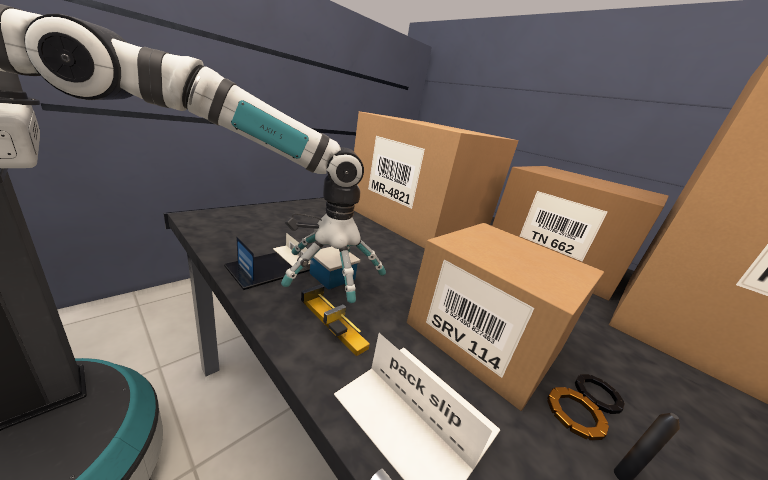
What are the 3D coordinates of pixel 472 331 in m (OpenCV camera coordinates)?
(0.171, 0.177, 0.564)

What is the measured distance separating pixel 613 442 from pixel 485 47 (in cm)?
252.3

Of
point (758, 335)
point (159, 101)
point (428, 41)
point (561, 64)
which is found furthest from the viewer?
point (428, 41)

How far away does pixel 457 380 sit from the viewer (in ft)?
1.848

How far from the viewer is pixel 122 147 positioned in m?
1.380

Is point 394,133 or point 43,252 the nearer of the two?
point 394,133

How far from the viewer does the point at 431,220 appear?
104.6cm

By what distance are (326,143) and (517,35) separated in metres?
2.230

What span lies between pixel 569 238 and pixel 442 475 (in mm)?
883

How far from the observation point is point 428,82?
2.612 m

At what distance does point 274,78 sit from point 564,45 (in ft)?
6.025

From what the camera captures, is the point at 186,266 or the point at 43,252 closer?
the point at 43,252

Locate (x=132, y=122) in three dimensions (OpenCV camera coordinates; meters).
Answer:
(-1.181, -0.552, 1.369)

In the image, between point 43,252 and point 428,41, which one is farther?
point 428,41

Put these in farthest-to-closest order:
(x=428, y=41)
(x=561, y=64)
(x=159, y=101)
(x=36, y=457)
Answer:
(x=428, y=41) > (x=561, y=64) > (x=36, y=457) > (x=159, y=101)

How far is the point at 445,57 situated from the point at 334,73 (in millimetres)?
1067

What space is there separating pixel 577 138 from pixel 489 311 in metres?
1.928

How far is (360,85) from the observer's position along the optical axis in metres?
2.140

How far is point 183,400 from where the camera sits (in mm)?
1153

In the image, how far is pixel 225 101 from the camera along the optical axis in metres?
0.469

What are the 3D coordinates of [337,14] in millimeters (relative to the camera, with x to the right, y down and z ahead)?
(-291, -1410, 1822)

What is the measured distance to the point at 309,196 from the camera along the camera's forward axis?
7.282 ft

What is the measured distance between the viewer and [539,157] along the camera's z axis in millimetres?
2093
